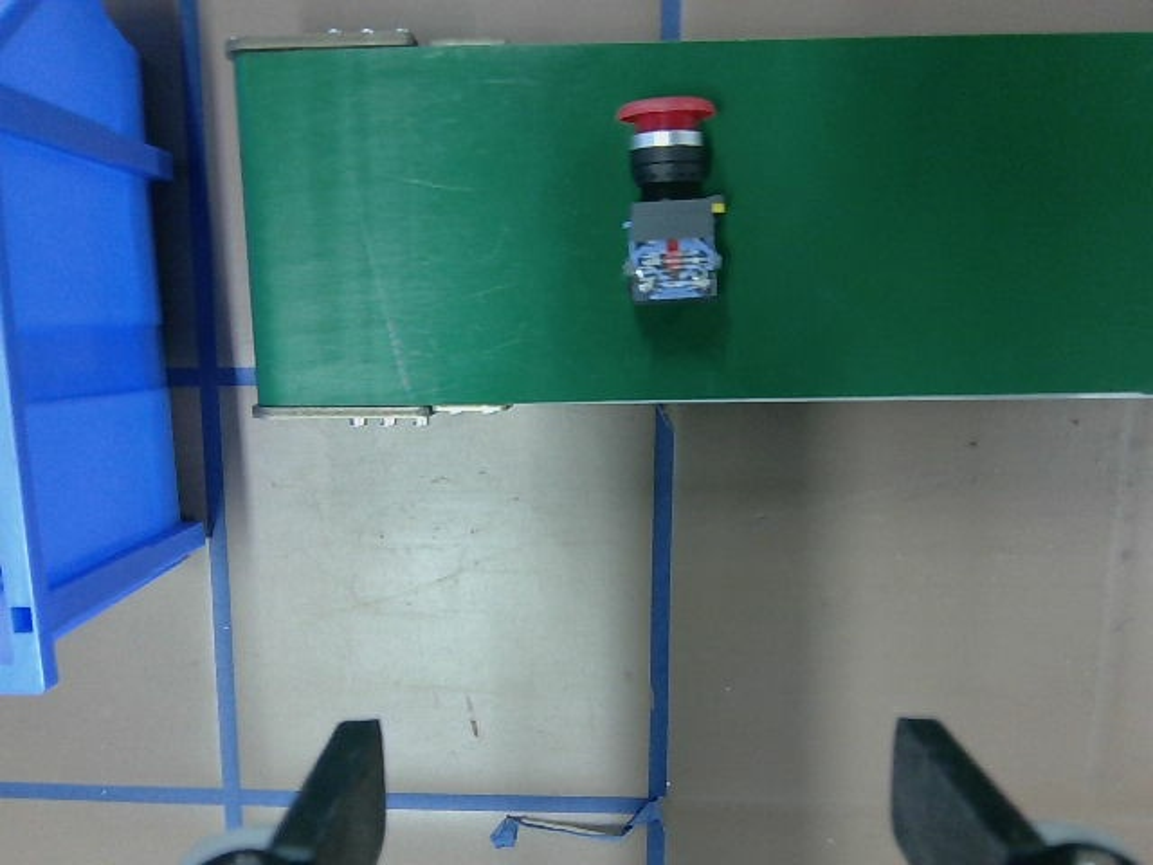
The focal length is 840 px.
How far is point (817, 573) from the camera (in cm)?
44.5
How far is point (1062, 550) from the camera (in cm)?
44.0
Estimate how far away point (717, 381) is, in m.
0.36
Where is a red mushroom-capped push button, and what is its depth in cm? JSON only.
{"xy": [667, 112], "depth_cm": 34.0}
